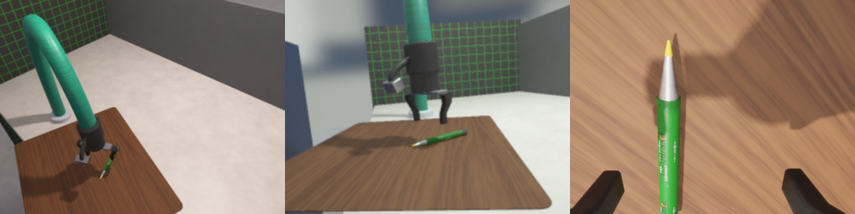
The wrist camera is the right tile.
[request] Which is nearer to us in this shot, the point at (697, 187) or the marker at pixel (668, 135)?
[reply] marker at pixel (668, 135)
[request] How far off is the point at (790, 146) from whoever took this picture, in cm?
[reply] 14.0
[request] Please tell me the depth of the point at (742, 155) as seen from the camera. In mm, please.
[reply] 144
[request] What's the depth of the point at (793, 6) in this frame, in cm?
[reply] 10.3
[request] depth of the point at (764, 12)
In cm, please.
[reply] 10.4
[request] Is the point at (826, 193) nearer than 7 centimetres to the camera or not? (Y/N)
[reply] N
